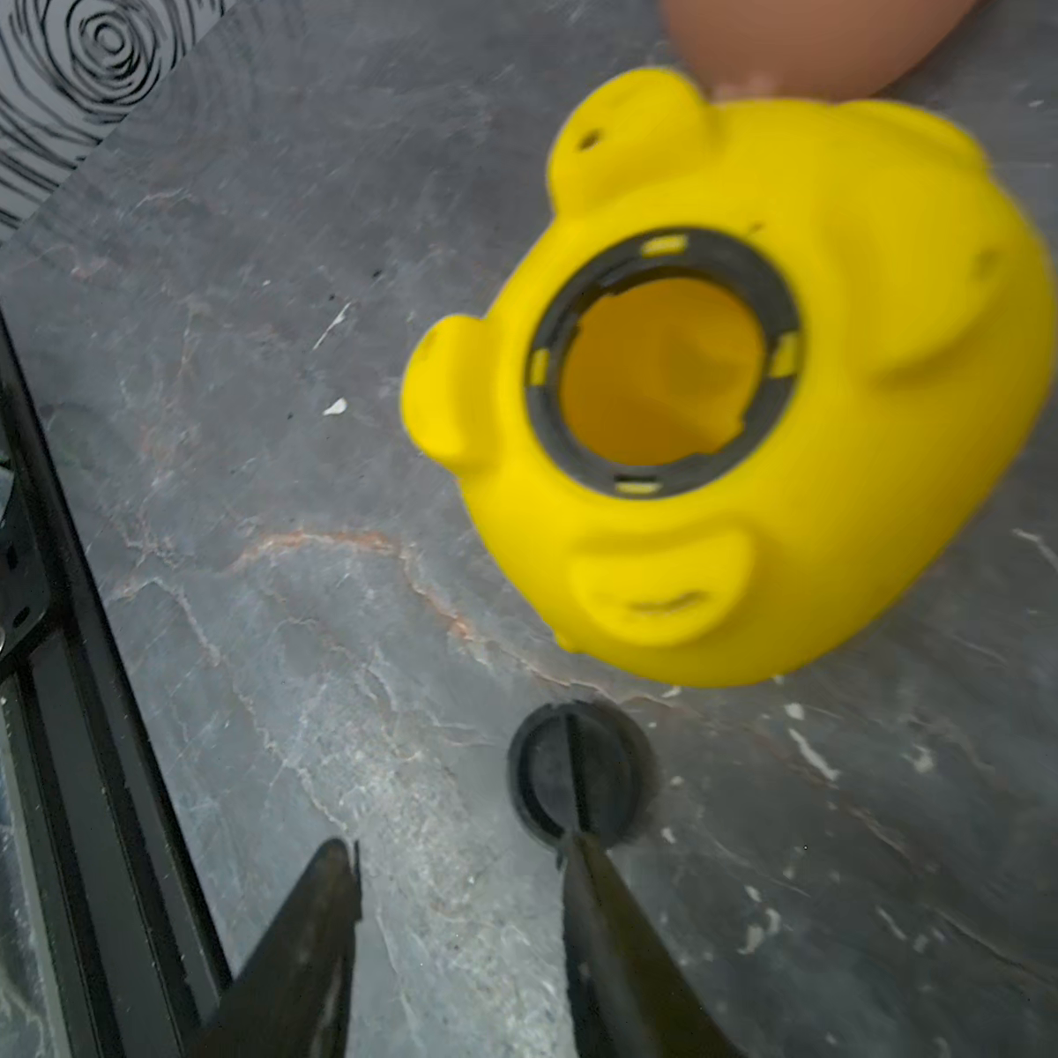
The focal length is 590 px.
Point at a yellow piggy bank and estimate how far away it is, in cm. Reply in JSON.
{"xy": [751, 509], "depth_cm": 9.0}
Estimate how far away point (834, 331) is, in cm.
8.9
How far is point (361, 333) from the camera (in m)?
0.267
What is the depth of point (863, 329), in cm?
8.6
